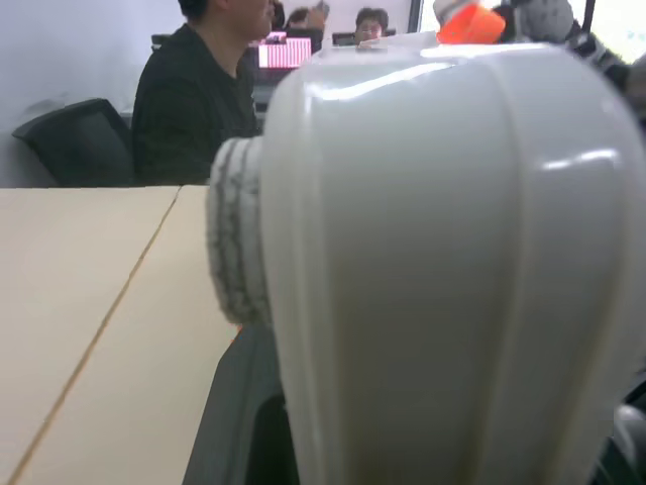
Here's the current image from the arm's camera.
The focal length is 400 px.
### Which is at a greater distance from the camera, the spot at pixel column 32, row 468 or the spot at pixel column 348, row 188?
The spot at pixel column 32, row 468.

### Determine whether the spot at pixel column 565, row 329 is located at a distance greater than 9.4 cm from the camera.
Nope.

### Distance of the spot at pixel column 341, row 329 relative to the spot at pixel column 504, row 379 in cm?
2.2 cm.

### Say the depth of the spot at pixel column 43, row 390. Answer in cm.
31.1 cm.

